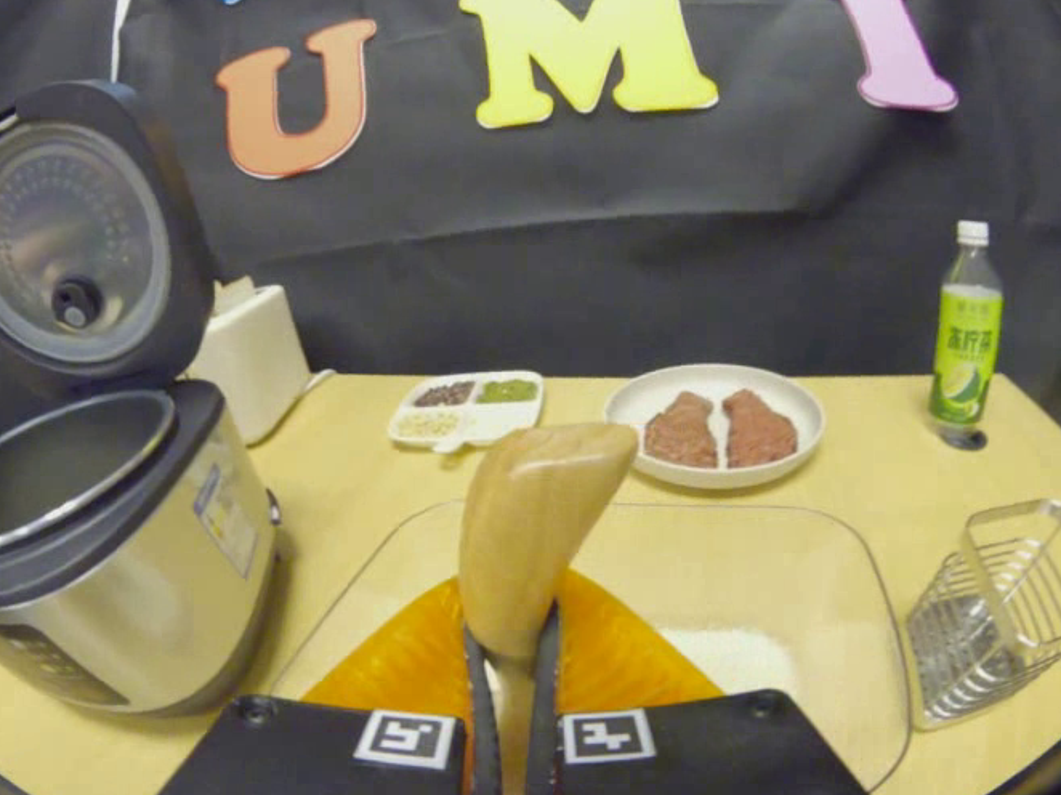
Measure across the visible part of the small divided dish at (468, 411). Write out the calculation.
Actual span ≈ 17.1 cm
Opposite edges: (390, 421), (543, 404)
Span in pixels = sqrt((543 - 390)^2 + (421 - 404)^2) = 154 px
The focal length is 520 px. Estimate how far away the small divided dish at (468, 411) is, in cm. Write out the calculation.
Distance from the camera = focal length * actual span / span in pixels = 520 * 17.1 / 154 = 57.7 cm
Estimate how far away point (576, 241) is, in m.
0.709
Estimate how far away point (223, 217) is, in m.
0.778
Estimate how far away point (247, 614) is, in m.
0.229
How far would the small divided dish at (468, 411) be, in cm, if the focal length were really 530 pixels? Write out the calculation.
Distance from the camera = focal length * actual span / span in pixels = 530 * 17.1 / 154 = 58.9 cm
